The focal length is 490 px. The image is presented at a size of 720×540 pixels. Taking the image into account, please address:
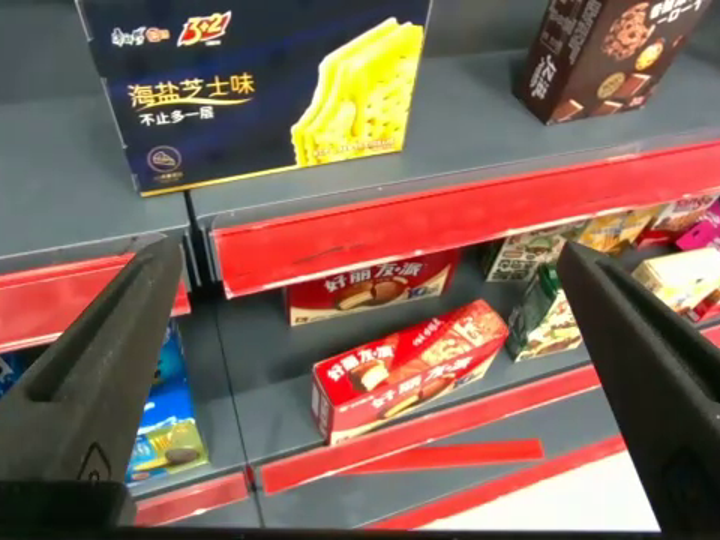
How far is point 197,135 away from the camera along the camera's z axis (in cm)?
26.5

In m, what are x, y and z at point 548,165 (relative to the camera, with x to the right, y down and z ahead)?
(0.125, -0.070, 0.335)

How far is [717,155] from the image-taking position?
1.249ft

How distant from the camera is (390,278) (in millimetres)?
704

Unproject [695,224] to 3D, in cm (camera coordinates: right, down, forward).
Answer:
(55.0, -7.6, 83.2)

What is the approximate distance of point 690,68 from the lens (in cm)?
41.9

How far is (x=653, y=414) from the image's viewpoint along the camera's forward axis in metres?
0.09

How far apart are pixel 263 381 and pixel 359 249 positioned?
40.1cm

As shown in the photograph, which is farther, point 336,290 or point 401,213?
point 336,290

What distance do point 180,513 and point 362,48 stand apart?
0.57 meters

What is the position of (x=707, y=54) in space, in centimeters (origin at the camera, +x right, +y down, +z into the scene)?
(29.9, -18.6, 43.7)

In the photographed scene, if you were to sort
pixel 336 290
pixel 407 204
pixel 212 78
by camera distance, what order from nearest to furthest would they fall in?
pixel 212 78, pixel 407 204, pixel 336 290

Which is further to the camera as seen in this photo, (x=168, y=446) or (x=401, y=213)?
(x=168, y=446)

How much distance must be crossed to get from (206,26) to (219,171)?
0.09 m

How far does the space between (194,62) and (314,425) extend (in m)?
0.50

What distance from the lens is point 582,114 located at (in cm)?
35.5

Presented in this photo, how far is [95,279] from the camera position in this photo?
0.841 ft

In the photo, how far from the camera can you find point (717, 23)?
483mm

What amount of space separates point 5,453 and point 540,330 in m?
0.69

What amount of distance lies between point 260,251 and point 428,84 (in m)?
0.19

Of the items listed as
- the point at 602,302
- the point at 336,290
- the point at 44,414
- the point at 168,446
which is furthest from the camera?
the point at 336,290

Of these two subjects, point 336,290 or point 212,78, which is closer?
point 212,78

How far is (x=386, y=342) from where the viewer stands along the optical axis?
0.61m
